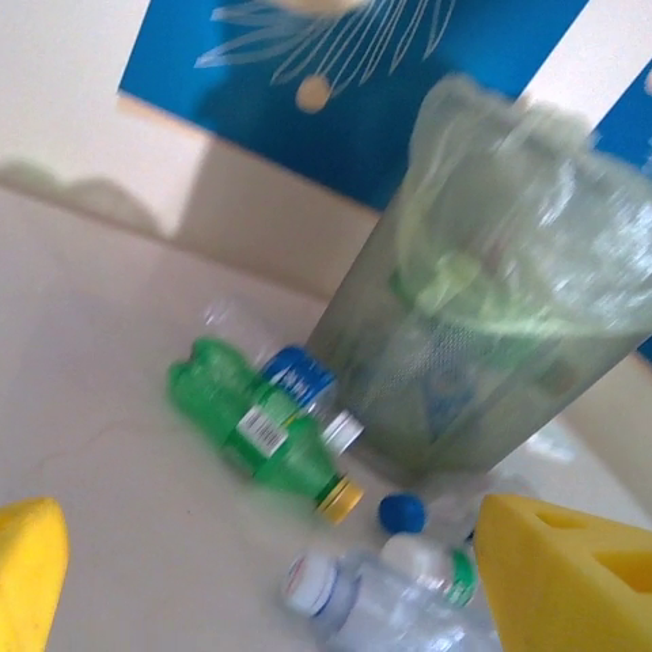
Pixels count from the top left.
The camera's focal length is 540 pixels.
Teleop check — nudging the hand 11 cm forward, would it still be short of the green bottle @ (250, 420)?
Yes.

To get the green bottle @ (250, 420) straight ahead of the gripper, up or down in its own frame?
Down.

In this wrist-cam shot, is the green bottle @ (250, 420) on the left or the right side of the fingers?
Left.

